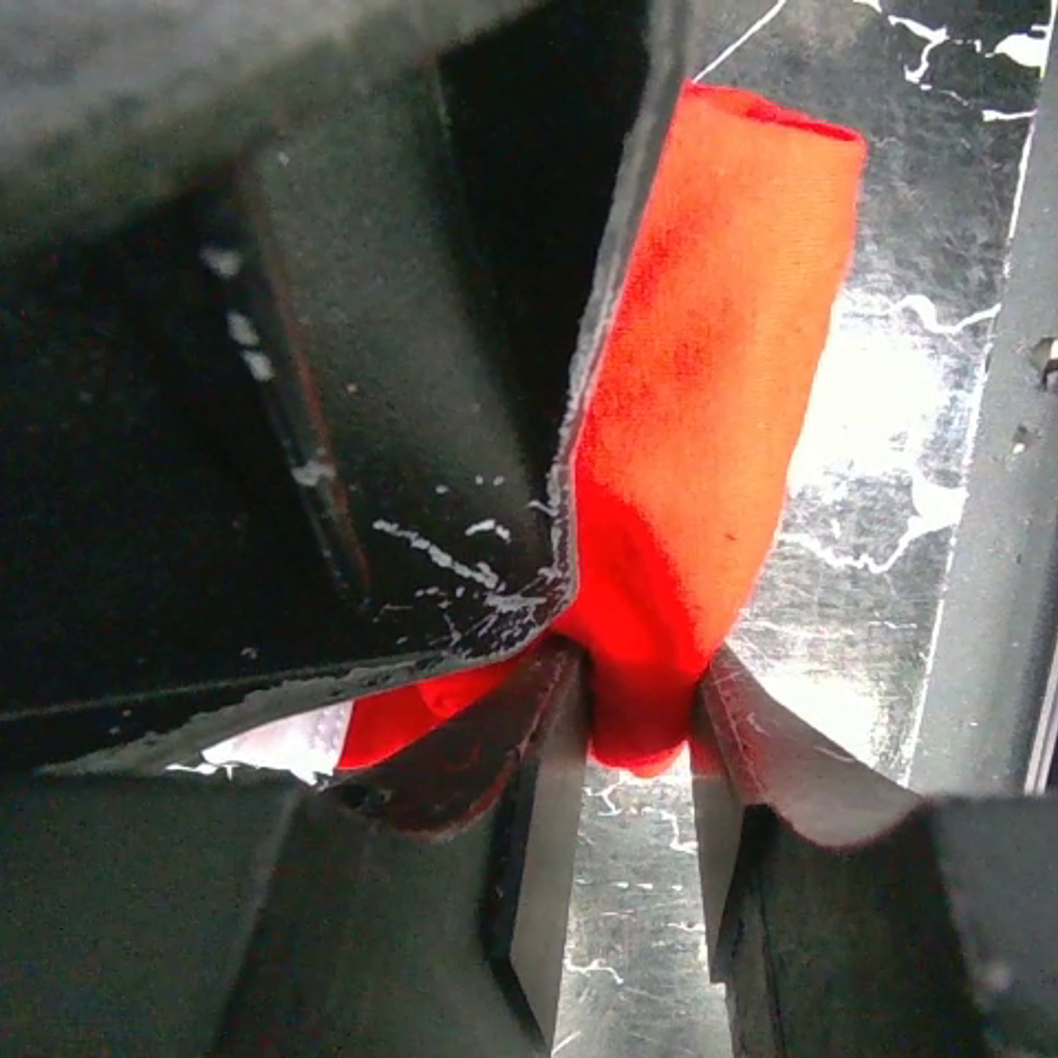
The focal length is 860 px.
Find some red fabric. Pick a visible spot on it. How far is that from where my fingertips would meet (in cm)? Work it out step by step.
Where the fingertips would meet: at (633, 648), depth: about 14.9 cm
Red fabric: at (697, 406), depth: about 10.4 cm
Forward = object depth - fingertip depth = 10.4 - 14.9 = -4.5 cm
Right of the fingertips: about 0.8 cm
Down from the fingertips: about -3.5 cm
Straight-line distance = sqrt(forward^2 + right^2 + down^2) = sqrt((-4.5)^2 + 0.8^2 + (-3.5)^2) = 5.8 cm
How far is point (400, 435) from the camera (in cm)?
6.2
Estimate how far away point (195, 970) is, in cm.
3.2
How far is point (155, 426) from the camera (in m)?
0.05
